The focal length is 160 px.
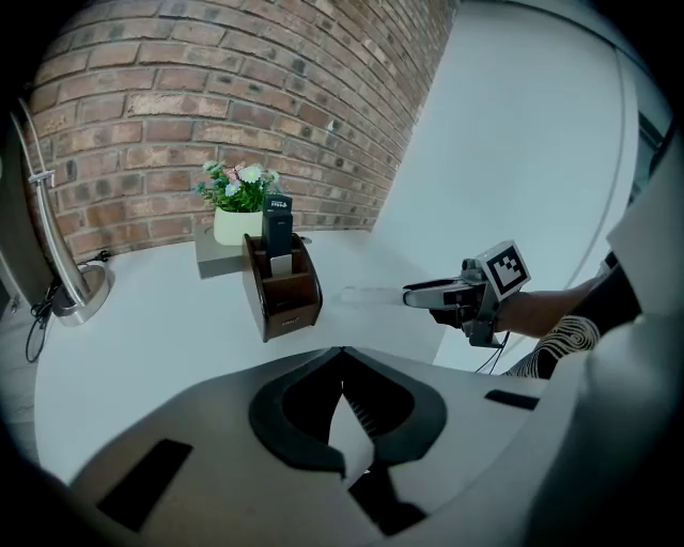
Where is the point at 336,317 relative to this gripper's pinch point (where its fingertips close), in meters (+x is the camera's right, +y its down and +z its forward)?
(-0.016, 0.048, 0.225)

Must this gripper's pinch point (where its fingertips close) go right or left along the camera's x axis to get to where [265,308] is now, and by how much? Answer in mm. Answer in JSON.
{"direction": "left", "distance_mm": 109}

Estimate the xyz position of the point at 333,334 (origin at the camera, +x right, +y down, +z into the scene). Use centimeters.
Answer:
(-1.1, 12.4, 29.6)

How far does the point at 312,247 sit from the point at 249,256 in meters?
0.340

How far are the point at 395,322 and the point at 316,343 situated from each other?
0.212 metres

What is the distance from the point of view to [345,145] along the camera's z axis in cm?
51.3

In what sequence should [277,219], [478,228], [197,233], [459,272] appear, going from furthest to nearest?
[459,272] > [478,228] > [197,233] > [277,219]

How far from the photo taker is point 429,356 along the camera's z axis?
1.044 feet

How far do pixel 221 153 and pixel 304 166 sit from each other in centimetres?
25.4

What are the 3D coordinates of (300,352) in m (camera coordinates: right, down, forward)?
(-0.065, 0.136, 0.248)

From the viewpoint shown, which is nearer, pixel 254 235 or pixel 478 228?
pixel 254 235

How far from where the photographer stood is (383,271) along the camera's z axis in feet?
1.909

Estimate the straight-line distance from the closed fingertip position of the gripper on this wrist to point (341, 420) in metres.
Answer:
0.172

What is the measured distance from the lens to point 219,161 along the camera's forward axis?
0.301 m

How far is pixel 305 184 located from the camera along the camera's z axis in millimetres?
516

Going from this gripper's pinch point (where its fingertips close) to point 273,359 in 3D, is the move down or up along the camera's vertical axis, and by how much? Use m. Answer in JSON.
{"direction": "down", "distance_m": 0.085}

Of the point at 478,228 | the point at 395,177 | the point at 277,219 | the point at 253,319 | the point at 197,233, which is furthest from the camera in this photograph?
the point at 395,177

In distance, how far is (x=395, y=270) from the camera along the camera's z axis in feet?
2.074

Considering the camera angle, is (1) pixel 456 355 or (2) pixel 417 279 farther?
(1) pixel 456 355

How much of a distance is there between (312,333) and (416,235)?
31.11 inches

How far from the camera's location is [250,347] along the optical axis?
22.2cm

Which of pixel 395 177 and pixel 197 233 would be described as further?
pixel 395 177

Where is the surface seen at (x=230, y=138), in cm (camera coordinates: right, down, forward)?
(-26.8, -32.4, 28.2)

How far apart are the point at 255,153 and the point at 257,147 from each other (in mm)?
15

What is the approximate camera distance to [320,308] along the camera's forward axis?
276mm

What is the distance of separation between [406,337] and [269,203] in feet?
1.298

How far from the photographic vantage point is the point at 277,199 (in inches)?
9.77
